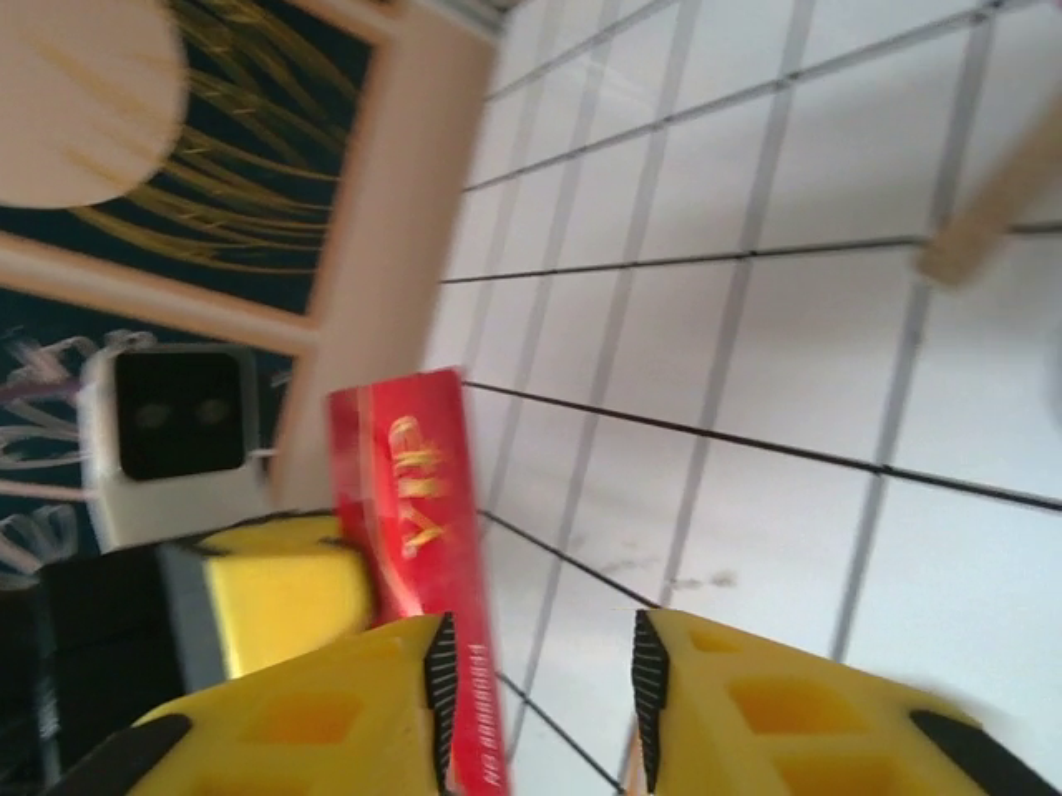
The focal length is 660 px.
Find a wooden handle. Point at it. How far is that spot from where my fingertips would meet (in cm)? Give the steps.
Where the fingertips would meet: at (545, 646), depth ≈ 9.3 cm
Wooden handle: at (953, 257), depth ≈ 22.5 cm
Forward = object depth − fingertip depth = 22.5 − 9.3 = 13.2 cm
Right of the fingertips ≈ 14.5 cm
Down from the fingertips ≈ -8.5 cm
Distance = √(forward² + right² + down²) = √(13.2² + 14.5² + (-8.5)²) = 21.4 cm
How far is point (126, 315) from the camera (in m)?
0.62
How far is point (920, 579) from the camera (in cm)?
25.2
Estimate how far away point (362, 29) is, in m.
0.70
